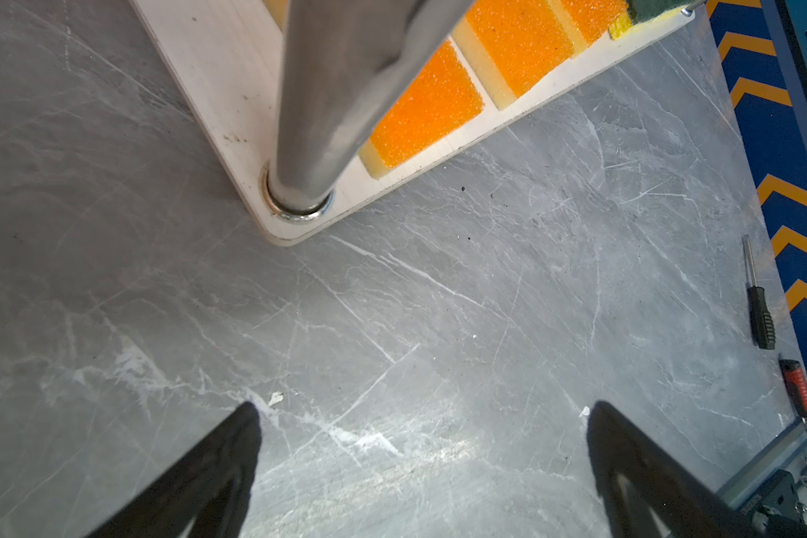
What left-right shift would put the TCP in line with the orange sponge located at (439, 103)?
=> Close to 0.6 centimeters right.
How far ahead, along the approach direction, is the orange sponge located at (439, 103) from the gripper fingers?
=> Still 11.8 centimeters.
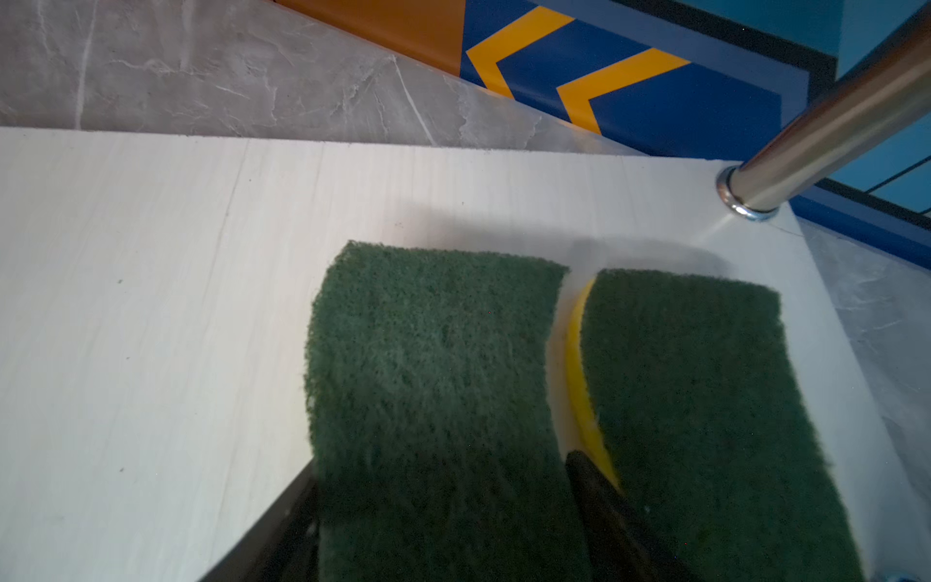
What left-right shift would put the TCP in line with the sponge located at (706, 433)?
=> Close to 7.4 centimeters right.
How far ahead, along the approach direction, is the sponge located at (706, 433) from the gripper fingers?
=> Still 0.7 centimeters.
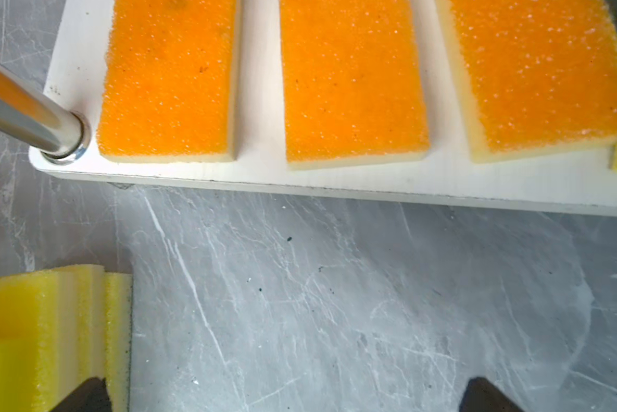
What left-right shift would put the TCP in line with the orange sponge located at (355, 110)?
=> Close to 3.0 centimeters right.
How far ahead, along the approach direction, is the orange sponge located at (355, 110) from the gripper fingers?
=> Still 10.9 centimeters.
